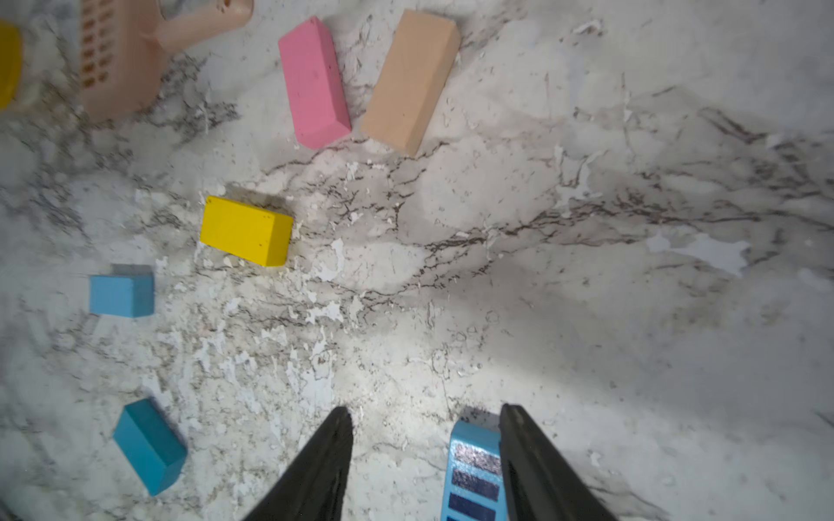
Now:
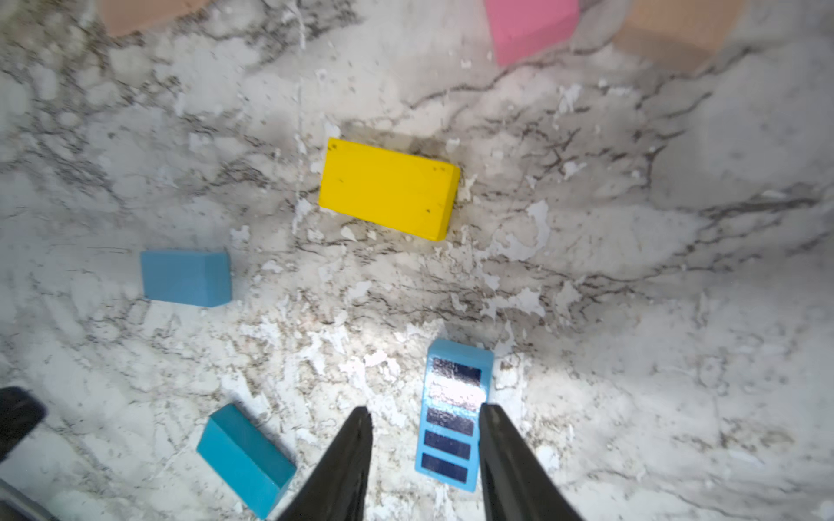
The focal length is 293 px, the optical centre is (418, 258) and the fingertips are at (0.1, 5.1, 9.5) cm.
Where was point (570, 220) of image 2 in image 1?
[355, 252]
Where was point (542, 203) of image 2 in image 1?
[339, 240]
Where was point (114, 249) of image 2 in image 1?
[79, 274]
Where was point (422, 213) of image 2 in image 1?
[257, 247]
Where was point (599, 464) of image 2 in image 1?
[379, 438]
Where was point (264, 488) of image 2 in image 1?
[156, 468]
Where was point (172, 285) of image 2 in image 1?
[110, 302]
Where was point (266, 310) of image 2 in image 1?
[174, 321]
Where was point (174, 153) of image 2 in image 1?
[125, 203]
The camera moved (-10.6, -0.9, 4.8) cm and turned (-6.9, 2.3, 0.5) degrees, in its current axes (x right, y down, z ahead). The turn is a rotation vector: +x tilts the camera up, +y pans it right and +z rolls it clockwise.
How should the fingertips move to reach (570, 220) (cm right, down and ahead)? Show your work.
In image 1: (355, 252)
Lens distortion: small
Without the rotation = (355, 252) rotated by (6.9, -2.3, -0.5) degrees = (342, 217)
Disparity in x = 342 - 570 = -228 px
Pixels from centre = 342 - 418 = -76 px
Depth = (focal length · move right - pixels from centre · move ahead) / disparity = (293 · (-10.6) - (-76) · 4.8) / (-228) = (-3105.8 - (-364.8)) / (-228) = -2741 / (-228) = 12.0 cm
Right of the camera = (x - centre x) · depth / focal length = (570 - 418) · 12.0 / 293 = 6.2 cm
Down from the camera = (y - centre y) · depth / focal length = (220 - 258) · 12.0 / 293 = -1.6 cm
From the fingertips = (right, down, depth) - fingertips = (6.2, -1.6, 12.0) - (0.1, 5.1, 9.5) = (6.1, -6.7, 2.5) cm
Would closing now pinch that exact spot? no
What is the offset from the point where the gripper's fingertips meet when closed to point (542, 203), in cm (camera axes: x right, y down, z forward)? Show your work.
In image 1: (339, 240)
Lens distortion: small
Without the rotation = (339, 240) rotated by (6.9, -2.3, -0.5) degrees = (325, 204)
Disparity in x = 325 - 542 = -217 px
Pixels from centre = 325 - 418 = -93 px
Depth = (focal length · move right - pixels from centre · move ahead) / disparity = (293 · (-10.6) - (-93) · 4.8) / (-217) = (-3105.8 - (-446.4)) / (-217) = -2659.4 / (-217) = 12.3 cm
Right of the camera = (x - centre x) · depth / focal length = (542 - 418) · 12.3 / 293 = 5.2 cm
Down from the camera = (y - centre y) · depth / focal length = (203 - 258) · 12.3 / 293 = -2.3 cm
From the fingertips = (right, down, depth) - fingertips = (5.2, -2.3, 12.3) - (0.1, 5.1, 9.5) = (5.1, -7.4, 2.8) cm
Would closing now pinch that exact spot? no
